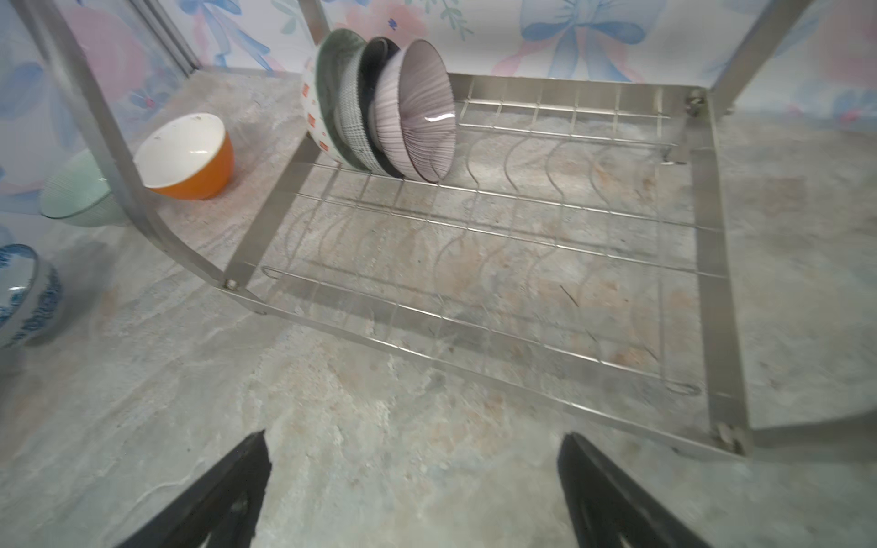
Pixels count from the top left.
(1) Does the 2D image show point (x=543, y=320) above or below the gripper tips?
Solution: above
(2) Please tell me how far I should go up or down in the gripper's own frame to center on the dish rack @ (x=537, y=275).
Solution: 1.7 in down
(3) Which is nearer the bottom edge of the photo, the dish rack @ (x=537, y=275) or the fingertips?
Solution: the fingertips
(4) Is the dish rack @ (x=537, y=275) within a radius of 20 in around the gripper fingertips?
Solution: yes
